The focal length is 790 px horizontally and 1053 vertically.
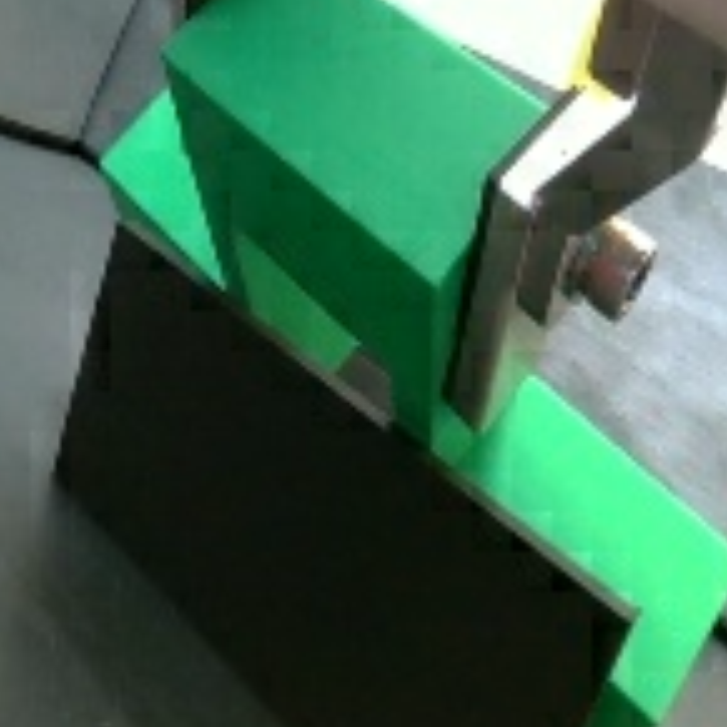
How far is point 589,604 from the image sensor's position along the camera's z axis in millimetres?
124

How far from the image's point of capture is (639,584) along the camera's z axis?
20.6 cm

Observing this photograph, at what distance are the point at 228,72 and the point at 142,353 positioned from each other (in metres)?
0.051

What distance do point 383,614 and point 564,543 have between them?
0.285 feet

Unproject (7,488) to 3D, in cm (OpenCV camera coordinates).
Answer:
(-7.8, 2.1, 16.5)

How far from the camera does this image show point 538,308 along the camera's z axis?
14.7 centimetres

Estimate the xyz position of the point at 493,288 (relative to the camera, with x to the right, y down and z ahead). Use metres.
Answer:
(0.024, -0.011, 0.151)

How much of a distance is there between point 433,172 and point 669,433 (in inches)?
9.89

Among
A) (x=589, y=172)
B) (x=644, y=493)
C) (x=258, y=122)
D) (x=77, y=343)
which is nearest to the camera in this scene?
(x=589, y=172)

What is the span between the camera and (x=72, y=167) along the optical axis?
18.28 inches

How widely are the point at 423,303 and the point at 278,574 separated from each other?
0.049m

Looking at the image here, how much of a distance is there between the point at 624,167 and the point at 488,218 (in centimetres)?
2.6

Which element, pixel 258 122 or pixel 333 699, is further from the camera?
pixel 258 122

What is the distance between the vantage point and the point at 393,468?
0.139 meters

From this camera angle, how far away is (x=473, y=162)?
161 mm

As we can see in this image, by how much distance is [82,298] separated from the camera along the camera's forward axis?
28.9 centimetres

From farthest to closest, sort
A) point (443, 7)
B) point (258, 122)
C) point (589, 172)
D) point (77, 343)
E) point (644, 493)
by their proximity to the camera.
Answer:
point (443, 7) → point (77, 343) → point (644, 493) → point (258, 122) → point (589, 172)

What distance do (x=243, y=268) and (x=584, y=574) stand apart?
0.285 feet

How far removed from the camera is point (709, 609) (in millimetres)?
198

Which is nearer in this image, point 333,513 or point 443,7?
point 333,513

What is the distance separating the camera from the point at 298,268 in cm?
19.0

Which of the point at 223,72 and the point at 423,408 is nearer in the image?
the point at 423,408

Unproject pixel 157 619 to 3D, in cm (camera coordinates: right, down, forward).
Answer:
(-4.2, 3.9, 15.6)
